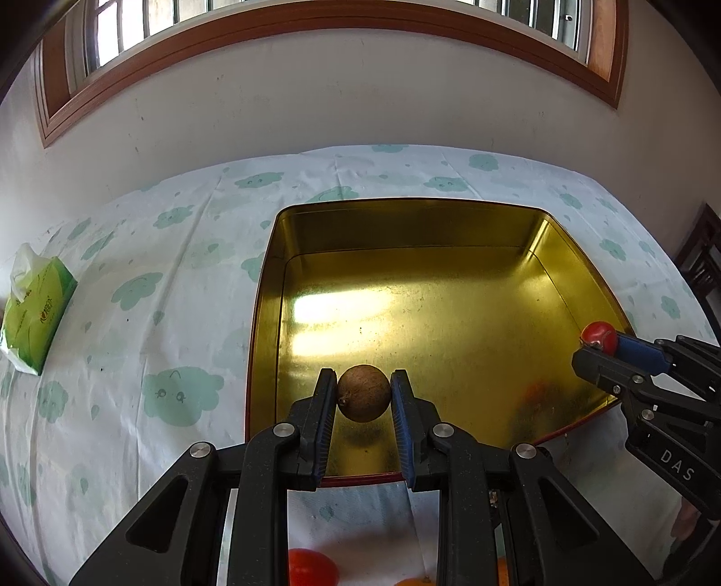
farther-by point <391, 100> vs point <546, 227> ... 22.0 cm
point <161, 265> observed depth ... 22.3 cm
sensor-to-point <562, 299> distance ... 20.2 cm
